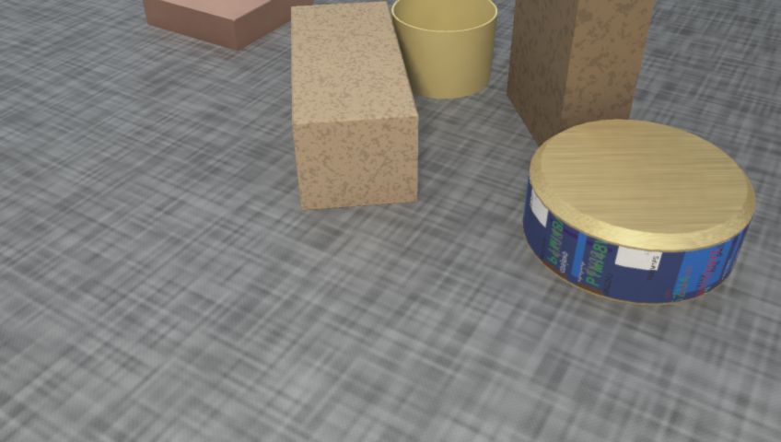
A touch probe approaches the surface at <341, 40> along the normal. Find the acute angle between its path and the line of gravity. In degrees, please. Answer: 0
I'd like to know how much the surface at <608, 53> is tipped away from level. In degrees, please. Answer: 90
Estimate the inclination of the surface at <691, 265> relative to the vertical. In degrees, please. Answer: 0
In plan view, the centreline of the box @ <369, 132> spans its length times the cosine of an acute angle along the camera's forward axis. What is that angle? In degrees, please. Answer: 6
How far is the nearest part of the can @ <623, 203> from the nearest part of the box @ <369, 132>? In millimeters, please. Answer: 47
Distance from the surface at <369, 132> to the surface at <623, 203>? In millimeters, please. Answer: 104
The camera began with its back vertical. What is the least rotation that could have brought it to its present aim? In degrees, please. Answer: 39
